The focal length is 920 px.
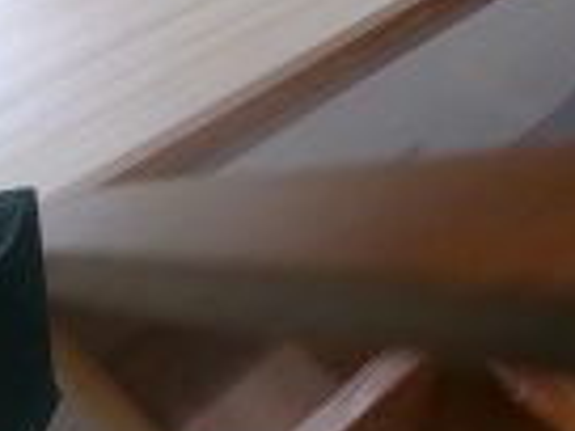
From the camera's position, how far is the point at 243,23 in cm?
33.0

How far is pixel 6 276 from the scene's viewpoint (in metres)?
0.080

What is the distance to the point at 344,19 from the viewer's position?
33.6cm

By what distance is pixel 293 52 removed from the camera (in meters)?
0.322

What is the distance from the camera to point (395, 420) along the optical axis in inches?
8.27
